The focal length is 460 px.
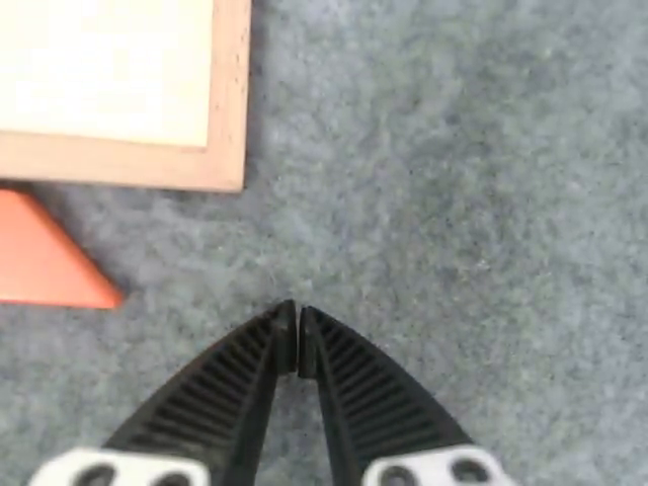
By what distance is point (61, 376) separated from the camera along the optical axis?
11.5 centimetres

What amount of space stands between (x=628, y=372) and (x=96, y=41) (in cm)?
18.9

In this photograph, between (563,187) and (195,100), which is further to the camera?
(563,187)

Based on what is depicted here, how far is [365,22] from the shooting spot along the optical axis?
132mm

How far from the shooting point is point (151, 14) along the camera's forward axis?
11.7 cm

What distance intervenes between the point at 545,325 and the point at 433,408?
76mm

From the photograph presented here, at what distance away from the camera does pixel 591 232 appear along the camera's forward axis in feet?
0.493

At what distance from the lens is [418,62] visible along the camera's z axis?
0.444 feet

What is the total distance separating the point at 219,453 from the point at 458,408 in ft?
0.284

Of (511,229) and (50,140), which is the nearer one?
(50,140)

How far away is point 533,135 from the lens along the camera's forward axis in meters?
0.144

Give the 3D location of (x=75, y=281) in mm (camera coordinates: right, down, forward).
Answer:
(-61, 9, 108)

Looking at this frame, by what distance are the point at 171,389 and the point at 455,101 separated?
110 mm

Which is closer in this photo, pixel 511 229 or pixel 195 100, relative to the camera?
pixel 195 100

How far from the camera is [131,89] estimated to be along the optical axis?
116 millimetres

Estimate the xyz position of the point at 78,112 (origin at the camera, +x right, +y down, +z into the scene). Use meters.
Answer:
(-0.063, -0.032, 0.113)

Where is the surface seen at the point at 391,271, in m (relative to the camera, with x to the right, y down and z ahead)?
(0.017, 0.008, 0.134)

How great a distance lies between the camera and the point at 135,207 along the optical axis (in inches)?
4.63

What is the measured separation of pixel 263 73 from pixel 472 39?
0.211ft

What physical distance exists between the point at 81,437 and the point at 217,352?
0.048 meters

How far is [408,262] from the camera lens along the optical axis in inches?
5.33
